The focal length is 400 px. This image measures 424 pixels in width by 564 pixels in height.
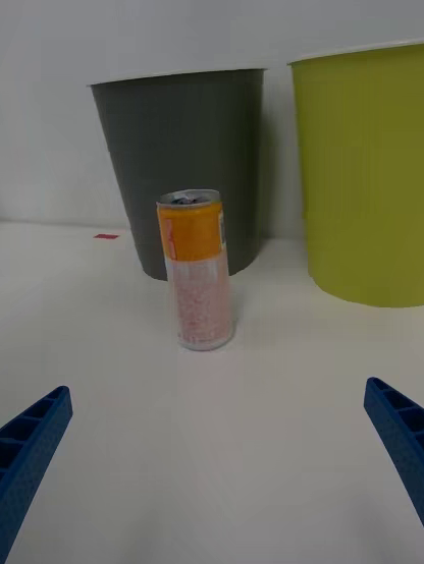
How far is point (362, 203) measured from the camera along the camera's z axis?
0.349m

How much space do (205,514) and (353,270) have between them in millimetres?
262

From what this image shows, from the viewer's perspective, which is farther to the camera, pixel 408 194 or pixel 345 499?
pixel 408 194

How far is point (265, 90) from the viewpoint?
50.9cm

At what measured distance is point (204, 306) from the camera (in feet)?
1.096

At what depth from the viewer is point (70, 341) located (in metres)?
0.391

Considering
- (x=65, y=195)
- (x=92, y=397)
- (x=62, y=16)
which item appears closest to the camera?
(x=92, y=397)

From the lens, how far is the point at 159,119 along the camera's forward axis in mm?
383

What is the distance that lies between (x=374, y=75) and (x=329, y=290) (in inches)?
8.34

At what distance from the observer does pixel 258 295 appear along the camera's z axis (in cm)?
43.9

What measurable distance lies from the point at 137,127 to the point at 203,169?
77 millimetres

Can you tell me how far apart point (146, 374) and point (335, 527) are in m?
0.183

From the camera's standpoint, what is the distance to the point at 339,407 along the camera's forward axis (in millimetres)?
279

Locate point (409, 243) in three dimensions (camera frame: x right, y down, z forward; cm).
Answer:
(17.6, -3.4, 35.2)

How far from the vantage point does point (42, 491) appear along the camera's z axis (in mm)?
242

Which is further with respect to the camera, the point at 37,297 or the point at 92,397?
the point at 37,297

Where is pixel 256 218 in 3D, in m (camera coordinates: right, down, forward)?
(0.057, -0.082, 0.510)

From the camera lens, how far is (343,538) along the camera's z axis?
20.0 cm

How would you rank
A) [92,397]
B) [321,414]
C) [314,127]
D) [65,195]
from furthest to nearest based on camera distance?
[65,195]
[314,127]
[92,397]
[321,414]

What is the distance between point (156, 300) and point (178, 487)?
9.54 inches

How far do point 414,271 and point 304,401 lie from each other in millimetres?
174

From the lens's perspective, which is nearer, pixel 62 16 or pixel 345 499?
pixel 345 499

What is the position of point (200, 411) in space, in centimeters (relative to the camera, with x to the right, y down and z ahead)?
(-0.8, 9.4, 29.0)
